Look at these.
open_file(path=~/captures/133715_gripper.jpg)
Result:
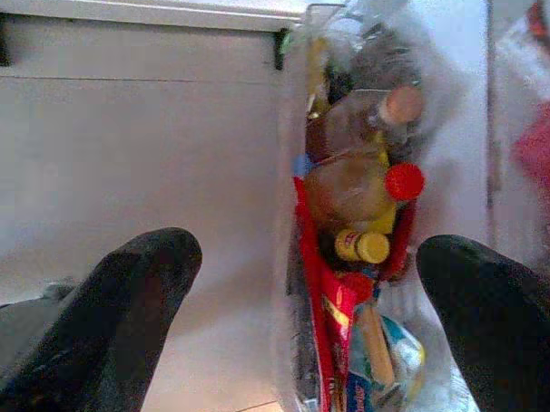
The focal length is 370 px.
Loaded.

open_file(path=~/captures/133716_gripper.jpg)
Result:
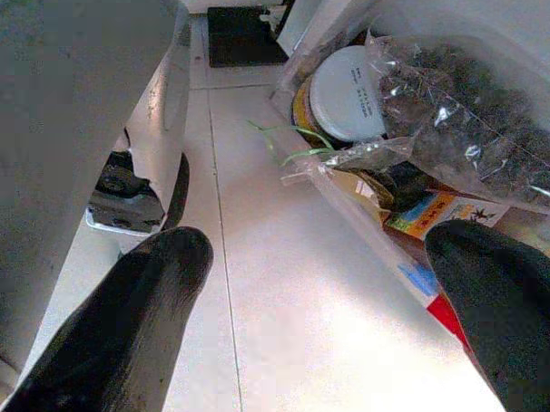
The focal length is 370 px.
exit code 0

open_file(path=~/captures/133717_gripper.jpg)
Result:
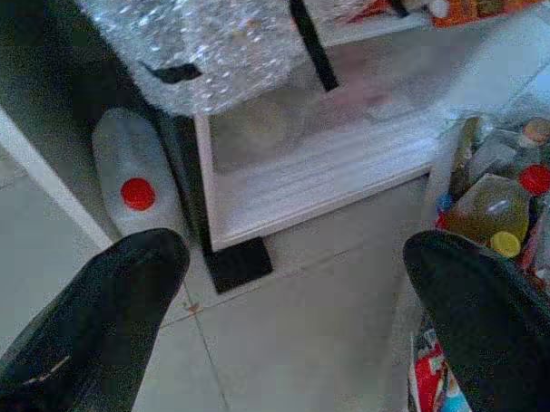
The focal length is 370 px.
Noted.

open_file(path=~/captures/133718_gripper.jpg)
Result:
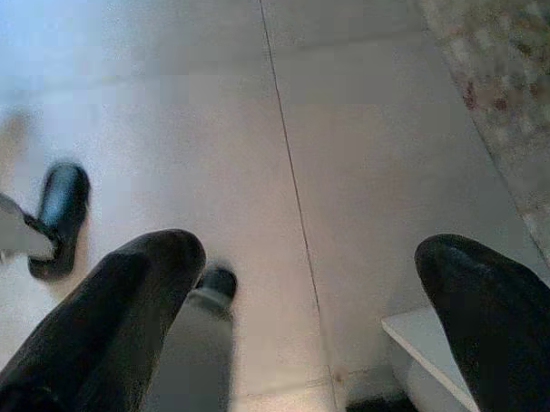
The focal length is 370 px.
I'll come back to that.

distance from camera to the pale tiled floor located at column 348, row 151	0.60 m
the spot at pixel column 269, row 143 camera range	0.60 m
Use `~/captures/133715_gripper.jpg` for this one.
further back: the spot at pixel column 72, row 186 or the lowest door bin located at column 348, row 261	the spot at pixel column 72, row 186
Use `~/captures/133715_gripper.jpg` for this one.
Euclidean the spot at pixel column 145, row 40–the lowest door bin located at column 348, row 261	0.46 m
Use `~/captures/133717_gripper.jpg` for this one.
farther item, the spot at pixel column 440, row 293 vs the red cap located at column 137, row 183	the red cap located at column 137, row 183
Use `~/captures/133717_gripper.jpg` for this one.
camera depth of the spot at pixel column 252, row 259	0.64 m
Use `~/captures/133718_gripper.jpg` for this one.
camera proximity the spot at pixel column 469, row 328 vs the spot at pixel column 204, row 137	the spot at pixel column 469, row 328
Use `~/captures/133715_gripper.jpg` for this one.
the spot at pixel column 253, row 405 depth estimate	0.66 m
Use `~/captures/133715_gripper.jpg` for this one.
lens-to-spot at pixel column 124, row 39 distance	0.56 m
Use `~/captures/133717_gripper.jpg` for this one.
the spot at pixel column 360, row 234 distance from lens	0.69 m
